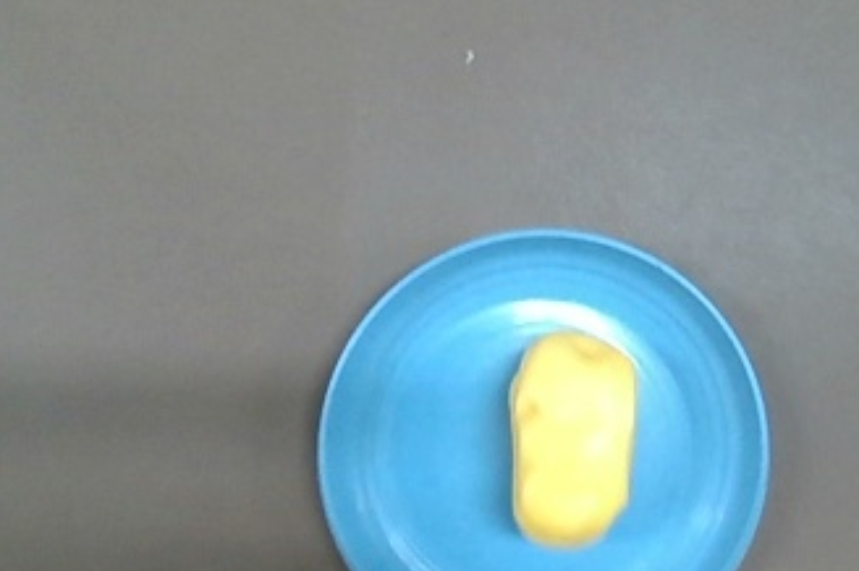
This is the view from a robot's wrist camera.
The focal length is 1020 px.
width of the yellow potato @ (574, 386) (centimeters):
5
est. length of the yellow potato @ (574, 386) (centimeters):
9
distance from the yellow potato @ (574, 386) to the light-blue plate @ (417, 438) (centimeters):
8
